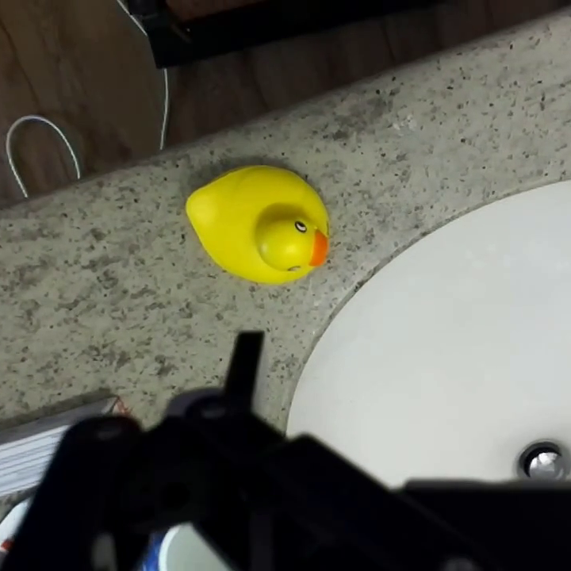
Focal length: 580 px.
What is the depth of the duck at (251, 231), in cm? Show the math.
Real size ≈ 7.8 cm
Edge pixels: (208, 254), (319, 196)
Apparent size = √((319 - 208)² + (254 - 196)²) = 125 px
Distance = focal length · real size / apparent size = 580 · 7.8 / 125 = 36.2 cm
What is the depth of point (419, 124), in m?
0.374
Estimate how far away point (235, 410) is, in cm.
11.6
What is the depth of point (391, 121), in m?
0.373
